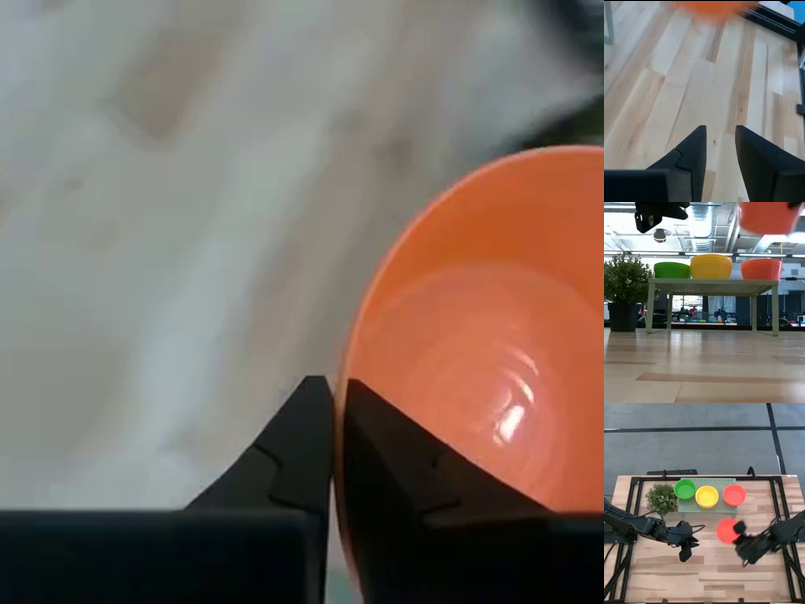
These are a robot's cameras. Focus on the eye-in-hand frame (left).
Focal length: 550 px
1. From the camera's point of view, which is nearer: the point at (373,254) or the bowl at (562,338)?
the bowl at (562,338)
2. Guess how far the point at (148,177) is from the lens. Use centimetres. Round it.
30 cm
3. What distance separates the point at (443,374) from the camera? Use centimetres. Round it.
14 cm
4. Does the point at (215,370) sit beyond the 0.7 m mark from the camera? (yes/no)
no
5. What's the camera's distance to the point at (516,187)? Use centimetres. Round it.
13 cm
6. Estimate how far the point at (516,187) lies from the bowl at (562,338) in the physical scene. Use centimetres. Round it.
5 cm
